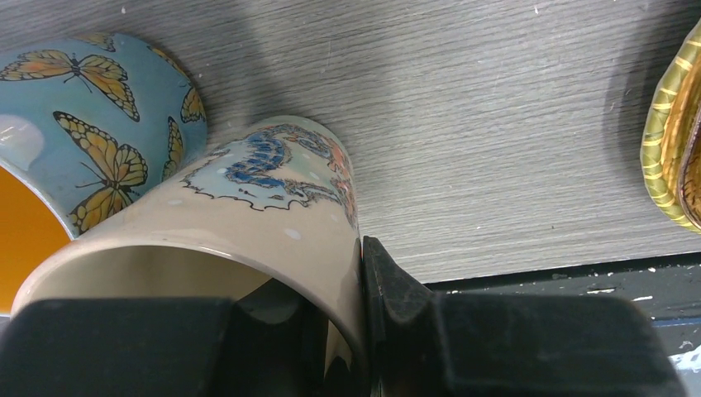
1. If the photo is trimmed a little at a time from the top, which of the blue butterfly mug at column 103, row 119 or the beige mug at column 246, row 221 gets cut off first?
the blue butterfly mug
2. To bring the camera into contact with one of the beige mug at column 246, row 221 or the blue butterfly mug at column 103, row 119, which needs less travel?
the beige mug
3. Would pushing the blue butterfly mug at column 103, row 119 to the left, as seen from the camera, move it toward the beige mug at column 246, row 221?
no
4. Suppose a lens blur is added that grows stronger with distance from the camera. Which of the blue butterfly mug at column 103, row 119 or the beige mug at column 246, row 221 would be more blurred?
the blue butterfly mug
